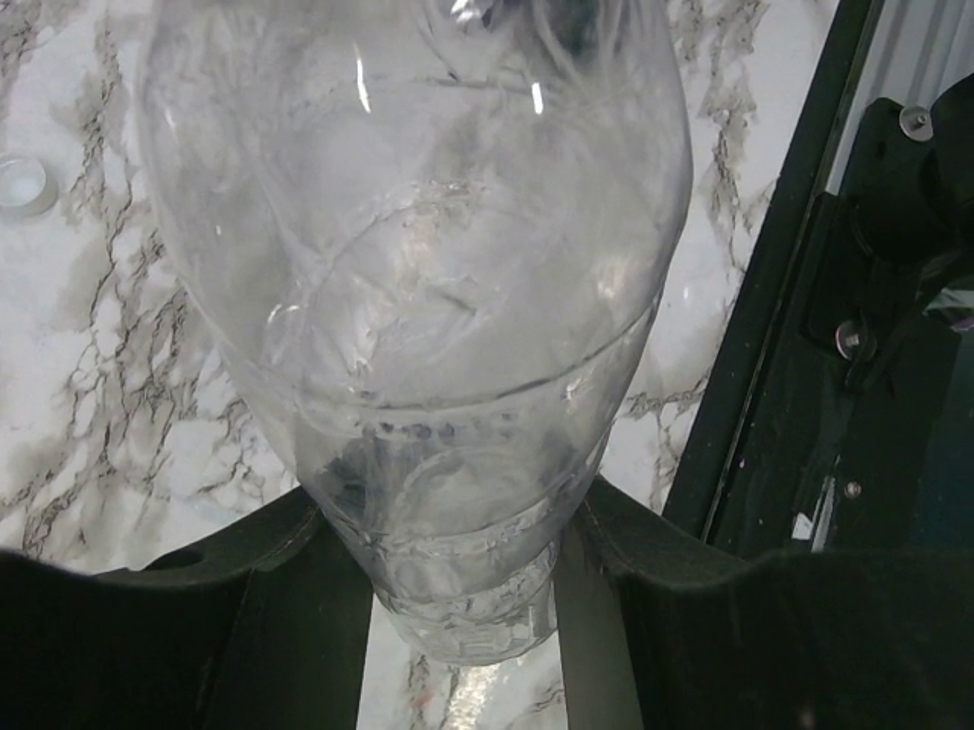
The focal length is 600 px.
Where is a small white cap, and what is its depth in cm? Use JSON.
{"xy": [28, 190], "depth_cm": 32.5}
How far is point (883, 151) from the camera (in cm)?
42.8
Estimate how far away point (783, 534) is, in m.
0.368
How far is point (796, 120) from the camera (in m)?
0.425
